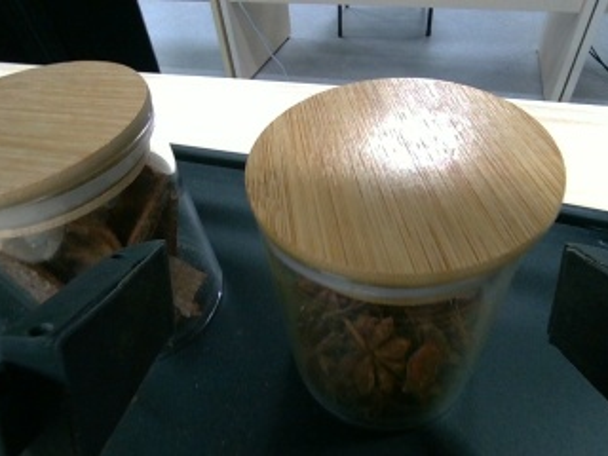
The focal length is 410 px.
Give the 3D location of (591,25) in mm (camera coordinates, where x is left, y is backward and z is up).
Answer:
(-845, -1169, 595)

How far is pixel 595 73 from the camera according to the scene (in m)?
1.510

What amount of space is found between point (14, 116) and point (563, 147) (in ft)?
0.894

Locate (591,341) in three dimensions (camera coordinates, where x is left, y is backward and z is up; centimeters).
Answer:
(-5.8, -8.0, -2.3)

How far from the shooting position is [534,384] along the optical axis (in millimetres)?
135

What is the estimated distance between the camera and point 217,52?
6.523 ft

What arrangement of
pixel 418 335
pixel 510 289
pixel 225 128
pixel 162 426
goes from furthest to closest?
1. pixel 225 128
2. pixel 510 289
3. pixel 162 426
4. pixel 418 335

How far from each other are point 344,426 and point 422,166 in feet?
0.301

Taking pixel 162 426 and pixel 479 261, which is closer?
pixel 479 261

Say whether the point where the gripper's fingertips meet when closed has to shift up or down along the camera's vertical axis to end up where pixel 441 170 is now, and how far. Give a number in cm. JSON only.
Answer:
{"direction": "up", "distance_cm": 1.9}

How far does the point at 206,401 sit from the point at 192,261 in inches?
1.94

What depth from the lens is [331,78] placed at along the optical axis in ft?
5.572

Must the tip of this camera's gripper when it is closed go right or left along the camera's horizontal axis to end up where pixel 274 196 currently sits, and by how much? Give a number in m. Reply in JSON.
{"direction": "left", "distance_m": 0.019}

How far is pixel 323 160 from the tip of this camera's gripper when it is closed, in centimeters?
3.1

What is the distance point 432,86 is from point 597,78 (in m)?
1.811

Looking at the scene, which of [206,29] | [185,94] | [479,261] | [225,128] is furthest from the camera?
[206,29]

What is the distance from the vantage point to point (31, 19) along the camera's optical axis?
114.2 centimetres

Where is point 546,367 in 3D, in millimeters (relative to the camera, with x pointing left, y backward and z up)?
(-84, -138, -48)

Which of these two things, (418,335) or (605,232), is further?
(605,232)

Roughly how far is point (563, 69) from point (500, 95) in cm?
24.8

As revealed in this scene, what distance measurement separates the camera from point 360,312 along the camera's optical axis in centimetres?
8.5

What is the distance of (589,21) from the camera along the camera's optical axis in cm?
116.4

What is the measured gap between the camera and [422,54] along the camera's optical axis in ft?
5.905

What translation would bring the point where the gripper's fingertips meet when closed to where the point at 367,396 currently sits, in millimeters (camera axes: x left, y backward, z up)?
(-5, -5, -41)

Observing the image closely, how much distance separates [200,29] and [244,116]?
86.92 inches

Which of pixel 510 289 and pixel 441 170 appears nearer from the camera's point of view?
pixel 441 170

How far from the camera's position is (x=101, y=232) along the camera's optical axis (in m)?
0.115
